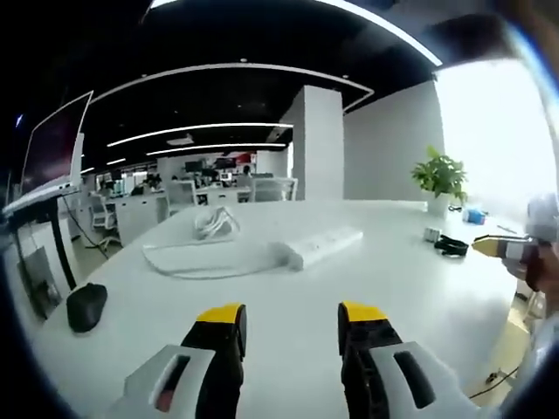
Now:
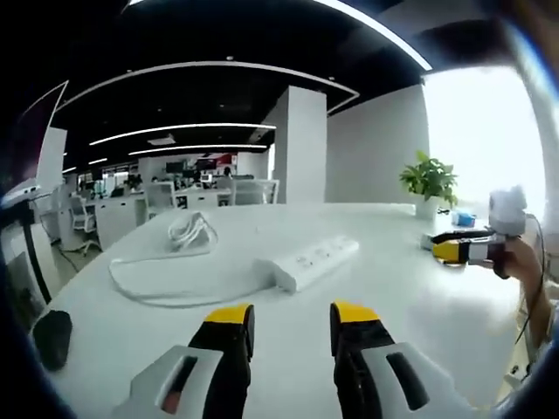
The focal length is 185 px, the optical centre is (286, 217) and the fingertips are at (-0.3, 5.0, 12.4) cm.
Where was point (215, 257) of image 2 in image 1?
[237, 243]
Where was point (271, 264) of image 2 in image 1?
[284, 246]
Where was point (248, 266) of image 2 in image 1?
[265, 250]
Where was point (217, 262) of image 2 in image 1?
[239, 247]
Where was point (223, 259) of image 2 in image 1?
[244, 245]
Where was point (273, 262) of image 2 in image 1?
[286, 244]
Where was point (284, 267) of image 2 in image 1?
[295, 250]
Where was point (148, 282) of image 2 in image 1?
[179, 262]
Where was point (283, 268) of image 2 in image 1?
[295, 251]
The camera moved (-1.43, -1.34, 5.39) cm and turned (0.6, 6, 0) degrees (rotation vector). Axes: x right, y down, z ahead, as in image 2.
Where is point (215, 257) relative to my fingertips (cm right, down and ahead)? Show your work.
In image 1: (237, 243)
Lens distortion: too large to triangulate
Depth ~ 30.6 cm
Right of the camera ~ -12.7 cm
Down from the camera ~ 7.1 cm
Offset = (right, down, depth) - fingertips = (-12.7, 7.1, 30.6) - (-0.3, 5.0, 12.4) = (-12.4, 2.1, 18.2) cm
Is that point where the fingertips would close? no
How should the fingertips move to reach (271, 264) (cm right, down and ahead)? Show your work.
In image 1: (284, 246)
Lens distortion: too large to triangulate
Depth ~ 25.3 cm
Right of the camera ~ -2.2 cm
Down from the camera ~ 6.7 cm
Offset = (right, down, depth) - fingertips = (-2.2, 6.7, 25.3) - (-0.3, 5.0, 12.4) = (-1.9, 1.7, 12.9) cm
Is that point where the fingertips would close? no
